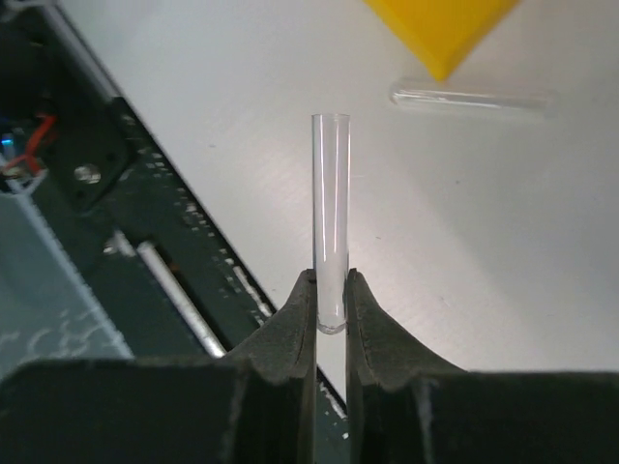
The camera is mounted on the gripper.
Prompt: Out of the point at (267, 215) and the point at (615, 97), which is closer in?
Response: point at (615, 97)

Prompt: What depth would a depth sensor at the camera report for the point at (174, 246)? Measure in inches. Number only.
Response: 11.4

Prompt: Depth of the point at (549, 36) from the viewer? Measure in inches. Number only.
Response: 7.4

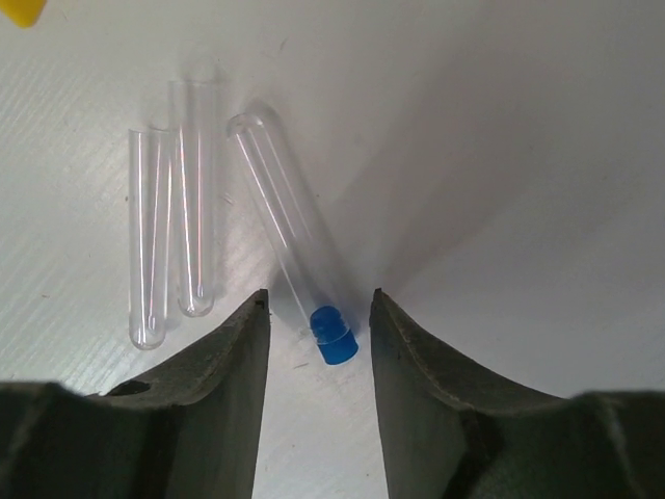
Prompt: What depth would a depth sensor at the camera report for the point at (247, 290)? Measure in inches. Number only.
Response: 6.0

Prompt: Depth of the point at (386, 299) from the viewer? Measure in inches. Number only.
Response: 5.2

